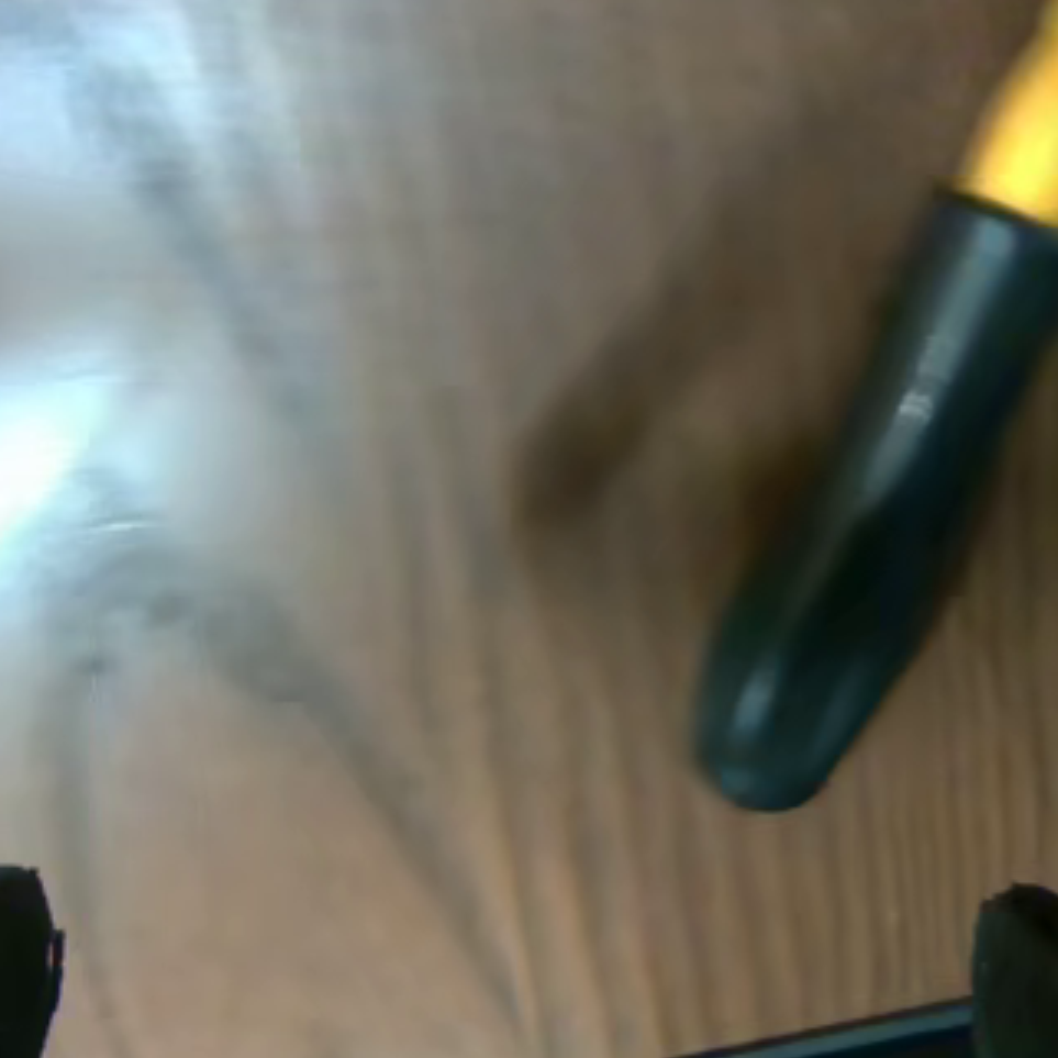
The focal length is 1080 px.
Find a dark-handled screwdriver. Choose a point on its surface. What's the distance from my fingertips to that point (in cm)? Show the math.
Where the fingertips would meet: pixel (508, 939), depth ≈ 9.5 cm
Dark-handled screwdriver: pixel (828, 611), depth ≈ 12.0 cm
Forward = object depth - fingertip depth = 12.0 - 9.5 = 2.5 cm
Right of the fingertips ≈ 3.6 cm
Down from the fingertips ≈ -2.8 cm
Straight-line distance = √(forward² + right² + down²) = √(2.5² + 3.6² + (-2.8)²) = 5.2 cm
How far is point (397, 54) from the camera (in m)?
0.117
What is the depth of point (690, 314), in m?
0.125
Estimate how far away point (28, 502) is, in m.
0.144
